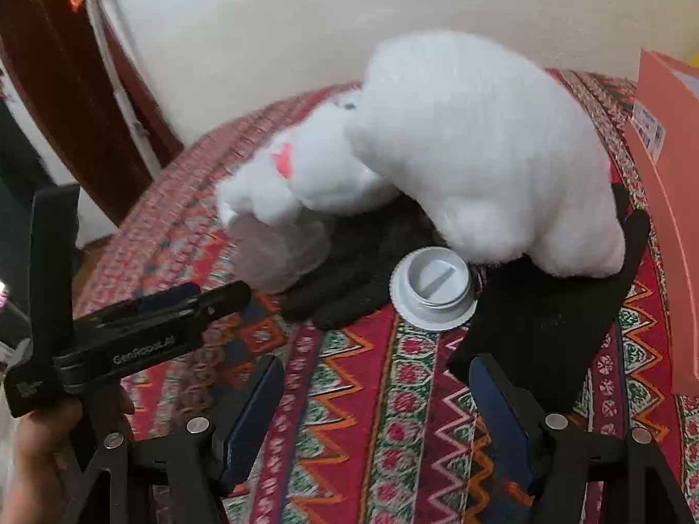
As the frame is displayed, does the plush @ (x=462, y=149) sit down or up from the red patterned cloth @ (x=384, y=470)?
Answer:
up
In the picture, would the red patterned cloth @ (x=384, y=470) be moved right or left to get to the glove @ (x=540, y=320)?
Answer:
right
Across the image, toward the glove @ (x=540, y=320), which way does the cap @ (x=432, y=289) need to go? Left or right?
Answer:
right
Is the glove @ (x=540, y=320) positioned nearer to the camera than the plush @ (x=462, y=149), or farther away from it? Answer with closer or farther.
Answer:
farther
If the cap @ (x=432, y=289) were pushed to the plush @ (x=462, y=149), would it move closer to the viewer or farther from the viewer?
Answer:
closer
Which way does the glove @ (x=540, y=320) have to go in the picture to reach the plush @ (x=462, y=149)? Up or down?
Answer:
up
Hey, can you tell me if the cap @ (x=432, y=289) is wider than 40 mm? Reply YES or NO.
Answer:
YES
